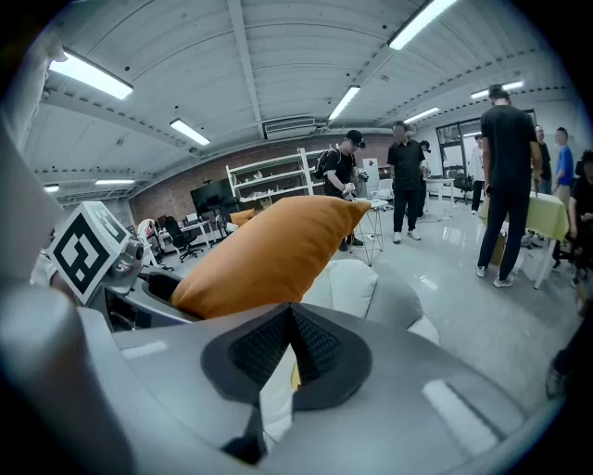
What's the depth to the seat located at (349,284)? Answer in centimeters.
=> 57.9 cm
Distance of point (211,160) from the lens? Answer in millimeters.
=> 3605 mm
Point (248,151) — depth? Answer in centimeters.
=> 365.8 cm
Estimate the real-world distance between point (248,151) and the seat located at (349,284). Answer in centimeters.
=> 436.6 cm
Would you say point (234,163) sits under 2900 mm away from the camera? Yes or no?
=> No
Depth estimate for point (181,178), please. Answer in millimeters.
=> 3605 mm
